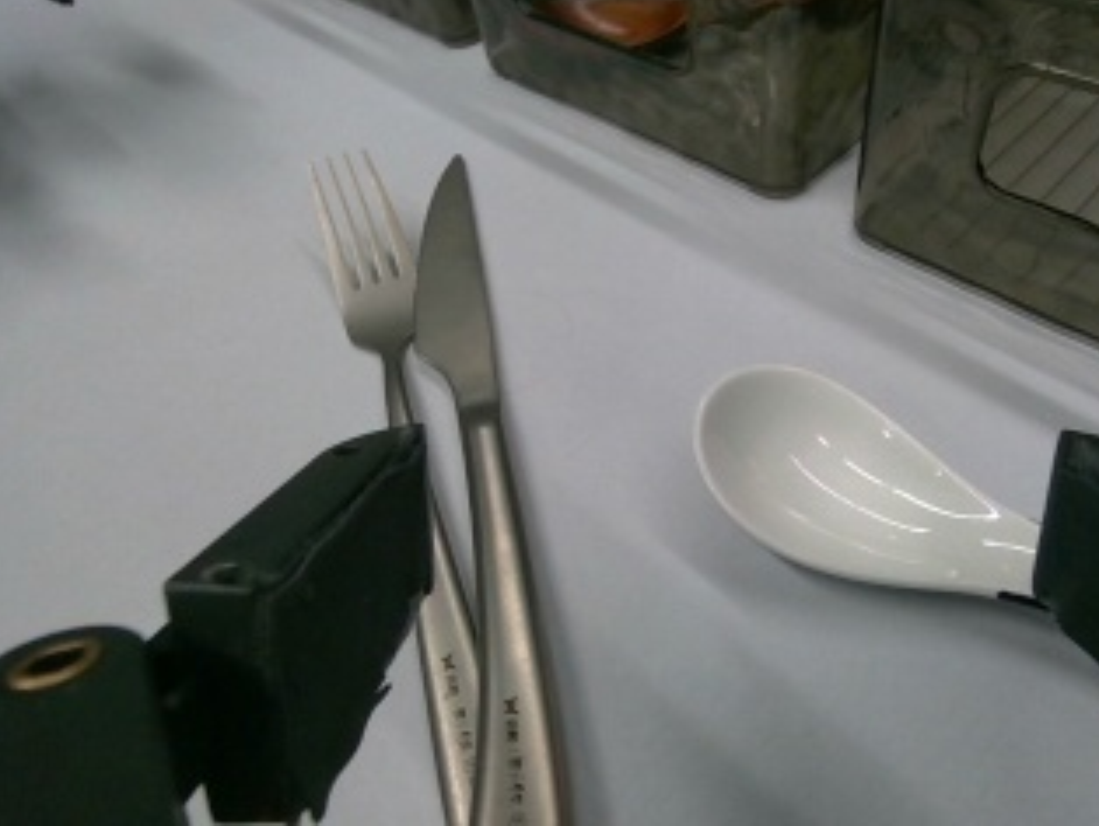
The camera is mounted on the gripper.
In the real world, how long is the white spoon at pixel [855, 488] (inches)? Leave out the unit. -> 2.6
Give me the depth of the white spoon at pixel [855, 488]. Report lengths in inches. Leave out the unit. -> 6.0
